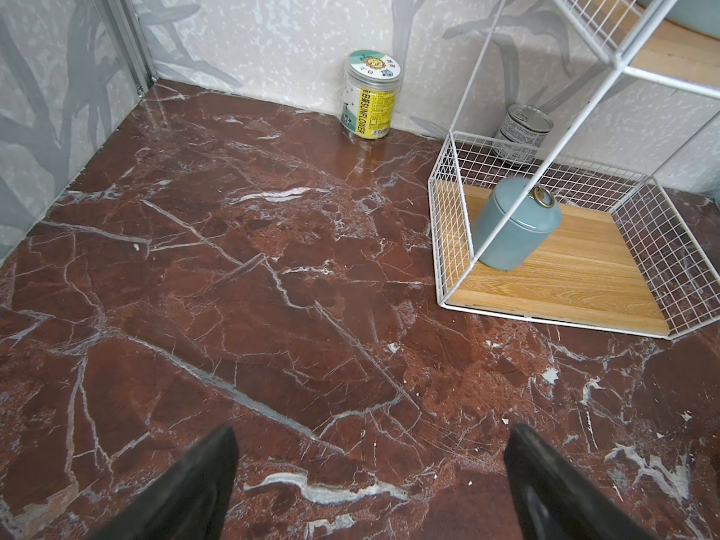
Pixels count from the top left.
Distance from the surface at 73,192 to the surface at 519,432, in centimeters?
~45.7 cm.
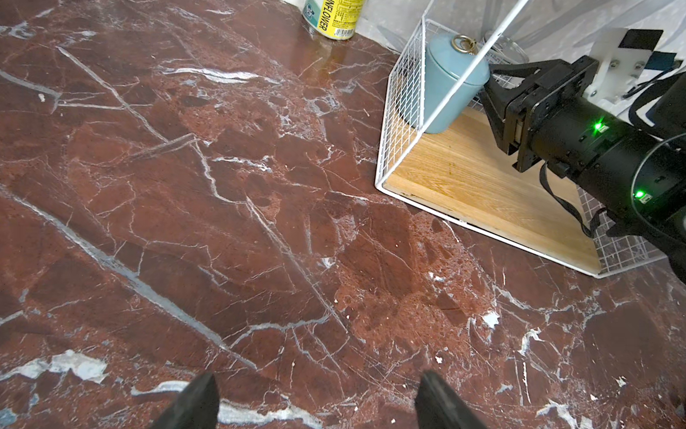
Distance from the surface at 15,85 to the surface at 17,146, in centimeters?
~6.2 cm.
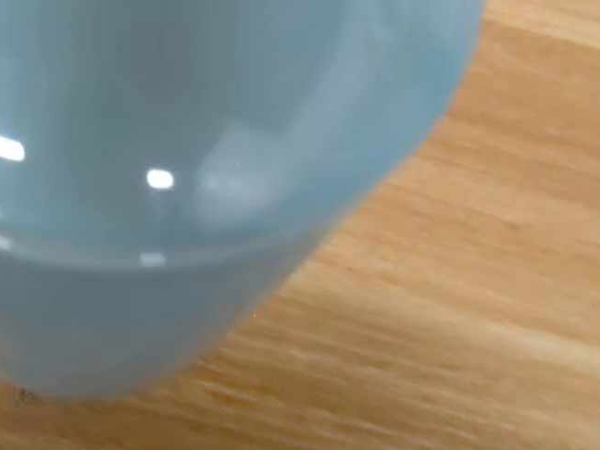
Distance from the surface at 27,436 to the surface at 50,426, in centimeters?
~0.5 cm.
